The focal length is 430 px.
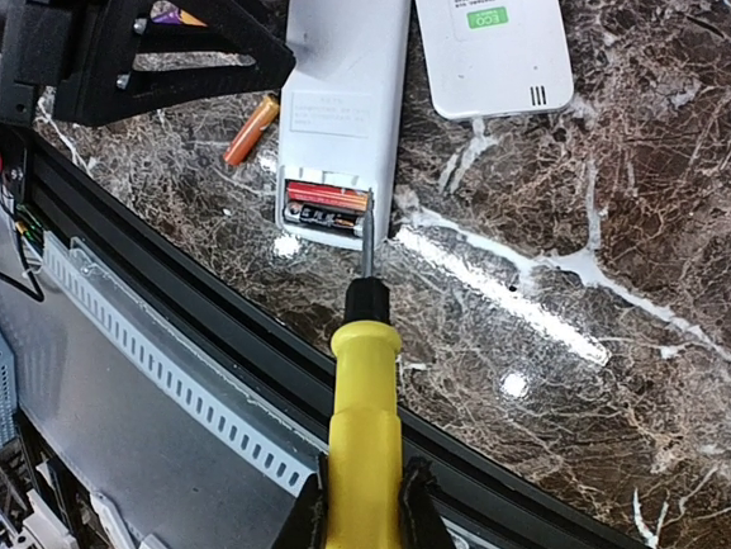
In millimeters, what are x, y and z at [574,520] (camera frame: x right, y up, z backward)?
(119, -140, -200)

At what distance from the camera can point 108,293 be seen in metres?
0.306

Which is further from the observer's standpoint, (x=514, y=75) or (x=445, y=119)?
(x=445, y=119)

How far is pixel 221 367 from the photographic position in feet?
0.893

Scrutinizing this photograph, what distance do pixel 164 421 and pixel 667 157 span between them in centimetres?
38.3

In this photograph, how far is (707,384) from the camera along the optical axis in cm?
15.3

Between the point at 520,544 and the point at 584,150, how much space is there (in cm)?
22.6

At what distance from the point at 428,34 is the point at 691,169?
0.383ft

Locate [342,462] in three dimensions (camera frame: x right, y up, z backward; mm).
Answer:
(-5, -40, -86)

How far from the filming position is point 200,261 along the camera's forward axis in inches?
9.97

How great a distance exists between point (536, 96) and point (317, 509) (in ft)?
0.473

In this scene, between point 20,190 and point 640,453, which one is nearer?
point 640,453

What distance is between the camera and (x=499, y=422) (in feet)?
0.665

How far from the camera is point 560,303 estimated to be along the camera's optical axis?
174 mm

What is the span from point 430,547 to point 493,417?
15.3 cm

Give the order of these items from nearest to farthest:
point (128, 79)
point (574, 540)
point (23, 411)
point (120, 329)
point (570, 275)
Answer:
point (128, 79), point (570, 275), point (574, 540), point (120, 329), point (23, 411)

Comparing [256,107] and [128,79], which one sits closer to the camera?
[128,79]

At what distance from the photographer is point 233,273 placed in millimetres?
244

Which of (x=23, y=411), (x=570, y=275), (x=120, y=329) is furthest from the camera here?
(x=23, y=411)

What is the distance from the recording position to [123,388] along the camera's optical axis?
0.340 meters

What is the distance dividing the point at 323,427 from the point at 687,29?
27.5 cm

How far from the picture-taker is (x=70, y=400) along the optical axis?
41.4 centimetres

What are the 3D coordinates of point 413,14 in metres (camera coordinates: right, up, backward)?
(0.021, 0.110, -0.161)
